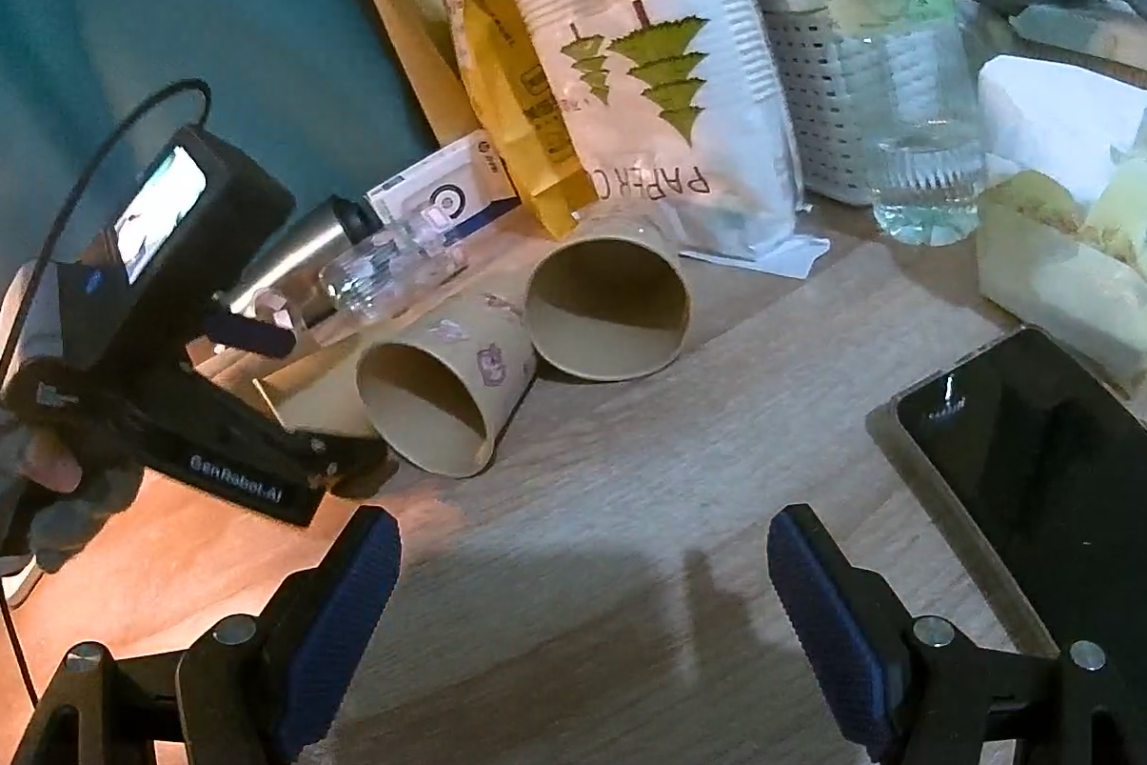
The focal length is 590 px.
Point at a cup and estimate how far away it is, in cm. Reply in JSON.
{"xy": [610, 299], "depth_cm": 29.9}
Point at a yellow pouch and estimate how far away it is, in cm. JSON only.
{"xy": [504, 79], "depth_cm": 36.3}
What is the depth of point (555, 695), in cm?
15.9
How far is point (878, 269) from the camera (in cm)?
25.5
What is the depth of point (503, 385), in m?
0.239
